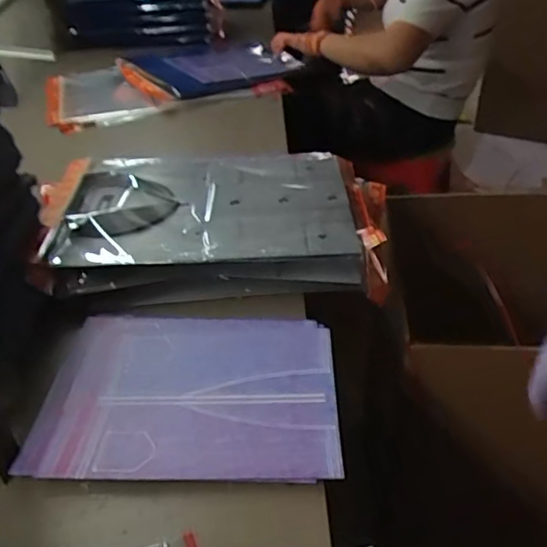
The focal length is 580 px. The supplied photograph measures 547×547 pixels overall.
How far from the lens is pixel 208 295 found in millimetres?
763

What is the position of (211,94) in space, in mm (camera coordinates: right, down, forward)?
(-147, -429, 1394)

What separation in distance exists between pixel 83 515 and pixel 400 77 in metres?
1.320

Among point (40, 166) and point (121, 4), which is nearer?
point (40, 166)

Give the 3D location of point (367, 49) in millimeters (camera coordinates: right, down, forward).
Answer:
(228, -542, 1410)

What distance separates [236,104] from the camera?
141.2 cm

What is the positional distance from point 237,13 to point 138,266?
1.829 m

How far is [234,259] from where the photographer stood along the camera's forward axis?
73.2cm

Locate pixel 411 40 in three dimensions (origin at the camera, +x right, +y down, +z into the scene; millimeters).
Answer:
(331, -561, 1403)

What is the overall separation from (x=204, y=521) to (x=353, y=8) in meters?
1.965

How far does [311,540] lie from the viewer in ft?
1.602

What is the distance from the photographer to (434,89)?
1564 mm

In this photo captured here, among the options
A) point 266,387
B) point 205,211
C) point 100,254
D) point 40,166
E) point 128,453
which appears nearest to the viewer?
point 128,453

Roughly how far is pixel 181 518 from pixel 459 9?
52.73 inches

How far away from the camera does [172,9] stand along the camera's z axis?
1.886 m

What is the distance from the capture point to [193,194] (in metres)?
0.872

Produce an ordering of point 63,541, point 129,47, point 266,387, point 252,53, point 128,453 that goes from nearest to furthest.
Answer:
point 63,541, point 128,453, point 266,387, point 252,53, point 129,47

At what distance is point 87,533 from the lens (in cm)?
50.7

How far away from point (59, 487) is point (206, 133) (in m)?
1.092

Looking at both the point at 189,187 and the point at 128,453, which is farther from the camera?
the point at 189,187

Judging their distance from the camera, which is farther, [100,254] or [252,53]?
[252,53]

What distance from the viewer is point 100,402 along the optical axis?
0.631 meters

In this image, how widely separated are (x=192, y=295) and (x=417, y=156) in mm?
1199
